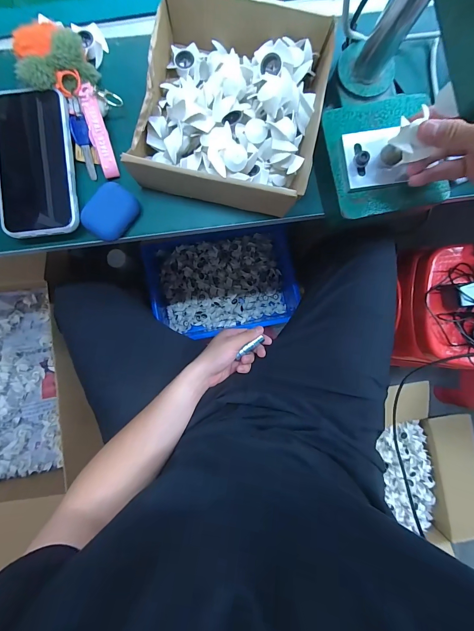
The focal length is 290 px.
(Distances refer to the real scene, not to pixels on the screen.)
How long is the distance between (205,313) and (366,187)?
0.762 m

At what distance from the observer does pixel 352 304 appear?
51.6cm

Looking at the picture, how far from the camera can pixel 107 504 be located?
385 mm

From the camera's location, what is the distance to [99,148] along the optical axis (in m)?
0.320

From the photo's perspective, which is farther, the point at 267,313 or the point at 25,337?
the point at 267,313

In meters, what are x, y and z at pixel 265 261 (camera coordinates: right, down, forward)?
(0.100, -0.201, 1.036)

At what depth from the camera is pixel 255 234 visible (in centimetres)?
103.5

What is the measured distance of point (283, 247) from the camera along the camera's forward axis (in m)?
1.039

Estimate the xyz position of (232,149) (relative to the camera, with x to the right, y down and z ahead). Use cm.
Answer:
(-0.4, -16.5, 27.5)

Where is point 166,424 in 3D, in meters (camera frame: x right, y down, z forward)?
(-0.106, 0.159, 0.443)

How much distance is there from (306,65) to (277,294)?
2.595 ft

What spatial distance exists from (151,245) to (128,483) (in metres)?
0.761

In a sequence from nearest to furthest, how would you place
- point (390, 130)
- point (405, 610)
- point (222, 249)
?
point (405, 610)
point (390, 130)
point (222, 249)

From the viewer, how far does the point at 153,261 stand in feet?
3.279

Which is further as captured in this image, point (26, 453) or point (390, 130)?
point (26, 453)

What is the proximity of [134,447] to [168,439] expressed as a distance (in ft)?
0.158

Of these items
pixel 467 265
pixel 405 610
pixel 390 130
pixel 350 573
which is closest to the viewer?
pixel 405 610

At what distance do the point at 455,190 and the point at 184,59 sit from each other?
0.365 meters

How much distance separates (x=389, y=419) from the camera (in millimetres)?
1033

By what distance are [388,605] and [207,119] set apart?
0.424 m

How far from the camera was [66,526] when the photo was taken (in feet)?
1.174

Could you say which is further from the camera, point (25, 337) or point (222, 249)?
point (222, 249)

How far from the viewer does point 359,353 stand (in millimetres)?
503
